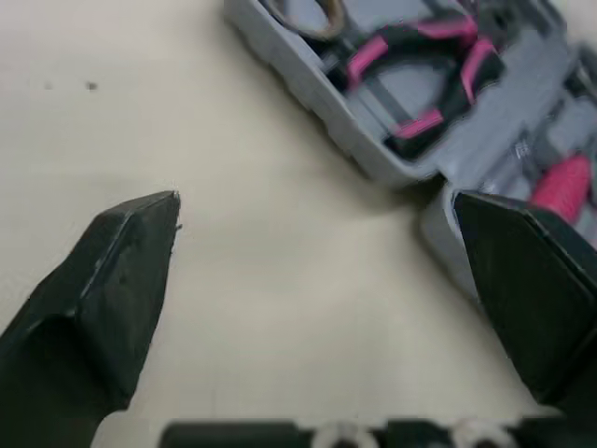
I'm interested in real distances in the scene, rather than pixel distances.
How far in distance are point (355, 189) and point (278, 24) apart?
7.6cm

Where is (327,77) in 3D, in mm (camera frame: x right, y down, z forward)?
(12, -61, 154)

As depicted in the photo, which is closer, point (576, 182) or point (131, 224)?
point (131, 224)

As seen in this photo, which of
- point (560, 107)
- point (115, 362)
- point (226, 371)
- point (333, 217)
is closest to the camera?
point (115, 362)

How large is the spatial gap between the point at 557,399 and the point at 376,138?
0.112 m

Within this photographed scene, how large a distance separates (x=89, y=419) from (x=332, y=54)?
154 mm

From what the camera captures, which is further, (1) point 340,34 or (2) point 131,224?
(1) point 340,34

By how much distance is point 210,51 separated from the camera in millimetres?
154

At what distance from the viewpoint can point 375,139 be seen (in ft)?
0.478

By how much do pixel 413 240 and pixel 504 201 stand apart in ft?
0.241

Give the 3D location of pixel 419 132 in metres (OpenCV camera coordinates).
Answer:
(0.051, -0.039, 0.157)

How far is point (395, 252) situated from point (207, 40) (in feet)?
0.390

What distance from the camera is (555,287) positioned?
0.199 ft

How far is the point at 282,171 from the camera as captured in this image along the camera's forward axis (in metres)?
0.144

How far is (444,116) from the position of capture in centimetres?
16.5

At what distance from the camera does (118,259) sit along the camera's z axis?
6.2 cm

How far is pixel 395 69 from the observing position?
0.175 m

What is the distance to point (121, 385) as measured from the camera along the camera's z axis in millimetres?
64

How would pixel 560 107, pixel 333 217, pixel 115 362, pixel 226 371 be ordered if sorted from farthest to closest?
pixel 560 107
pixel 333 217
pixel 226 371
pixel 115 362

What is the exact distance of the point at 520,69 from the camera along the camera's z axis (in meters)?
0.201

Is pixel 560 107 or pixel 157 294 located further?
pixel 560 107

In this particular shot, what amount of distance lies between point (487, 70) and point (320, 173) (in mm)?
112

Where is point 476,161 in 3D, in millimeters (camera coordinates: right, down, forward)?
(78, -28, 162)
